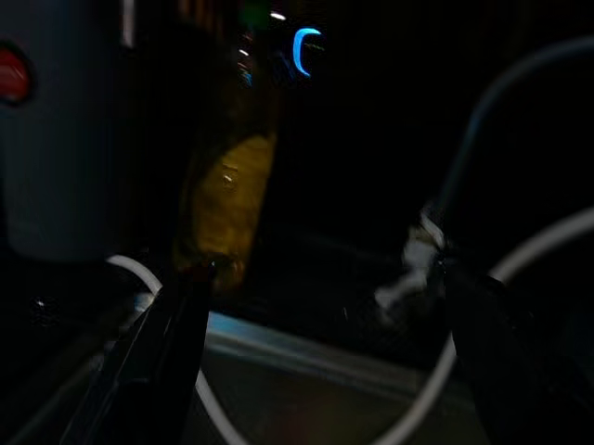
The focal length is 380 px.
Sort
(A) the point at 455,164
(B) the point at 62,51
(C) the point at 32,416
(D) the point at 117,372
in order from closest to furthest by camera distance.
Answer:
1. (D) the point at 117,372
2. (C) the point at 32,416
3. (B) the point at 62,51
4. (A) the point at 455,164

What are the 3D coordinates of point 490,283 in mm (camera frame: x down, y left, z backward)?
(16, -45, -87)

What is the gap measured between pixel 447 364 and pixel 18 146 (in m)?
0.40

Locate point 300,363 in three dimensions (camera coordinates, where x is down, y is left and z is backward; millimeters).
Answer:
(135, -3, -337)

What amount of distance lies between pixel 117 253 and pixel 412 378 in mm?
300

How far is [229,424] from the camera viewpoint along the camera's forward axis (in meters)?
0.32

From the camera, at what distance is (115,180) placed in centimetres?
32.6

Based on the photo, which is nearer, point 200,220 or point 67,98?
point 67,98

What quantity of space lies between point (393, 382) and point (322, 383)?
6.6 centimetres

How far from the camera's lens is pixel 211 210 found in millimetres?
367

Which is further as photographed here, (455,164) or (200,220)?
(200,220)

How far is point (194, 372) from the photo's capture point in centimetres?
8.2

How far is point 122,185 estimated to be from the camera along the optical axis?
0.33 meters

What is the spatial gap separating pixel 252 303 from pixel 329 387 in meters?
0.10

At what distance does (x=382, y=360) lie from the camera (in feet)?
1.14

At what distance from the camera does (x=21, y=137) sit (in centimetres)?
29.0

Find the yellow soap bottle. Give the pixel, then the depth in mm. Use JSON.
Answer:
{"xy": [224, 198], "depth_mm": 361}

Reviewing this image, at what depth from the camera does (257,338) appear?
1.113ft
